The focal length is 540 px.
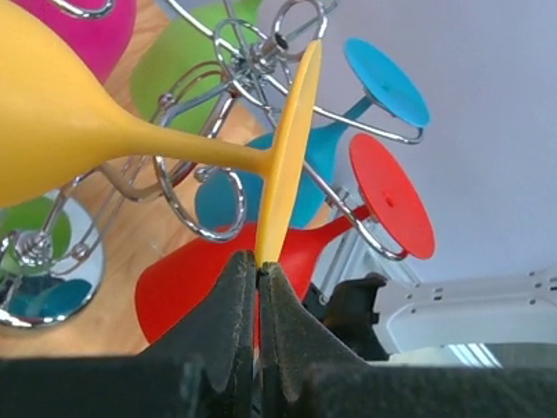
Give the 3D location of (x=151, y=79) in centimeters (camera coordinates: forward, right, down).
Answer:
(40.7, -9.7, -9.9)

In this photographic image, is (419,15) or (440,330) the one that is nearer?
(440,330)

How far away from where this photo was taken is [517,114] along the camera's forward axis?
0.71m

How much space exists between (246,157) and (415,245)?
0.15 metres

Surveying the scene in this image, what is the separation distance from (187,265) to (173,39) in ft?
0.57

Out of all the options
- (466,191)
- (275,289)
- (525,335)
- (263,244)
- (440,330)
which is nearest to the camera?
(275,289)

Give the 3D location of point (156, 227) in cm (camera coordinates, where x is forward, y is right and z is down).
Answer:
(60.3, -13.7, 2.1)

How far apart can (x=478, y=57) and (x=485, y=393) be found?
72.5 centimetres

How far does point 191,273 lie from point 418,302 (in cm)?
30.6

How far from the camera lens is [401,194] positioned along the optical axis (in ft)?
0.99

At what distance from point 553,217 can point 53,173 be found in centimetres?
77.9

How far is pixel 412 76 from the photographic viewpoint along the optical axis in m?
0.73

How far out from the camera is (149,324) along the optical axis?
324mm

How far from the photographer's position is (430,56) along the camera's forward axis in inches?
27.87

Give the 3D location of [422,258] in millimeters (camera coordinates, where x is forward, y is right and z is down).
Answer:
(274, 72, 25)

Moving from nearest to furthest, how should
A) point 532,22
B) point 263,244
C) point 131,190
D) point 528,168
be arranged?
point 263,244, point 131,190, point 532,22, point 528,168

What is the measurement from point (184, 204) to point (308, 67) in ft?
1.67

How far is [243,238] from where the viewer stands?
31.6 cm

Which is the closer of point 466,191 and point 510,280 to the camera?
point 510,280

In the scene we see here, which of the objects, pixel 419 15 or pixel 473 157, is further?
pixel 473 157

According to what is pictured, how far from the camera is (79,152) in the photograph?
0.482 ft

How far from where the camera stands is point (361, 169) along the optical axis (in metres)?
0.27

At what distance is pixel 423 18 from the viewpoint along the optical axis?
26.93 inches
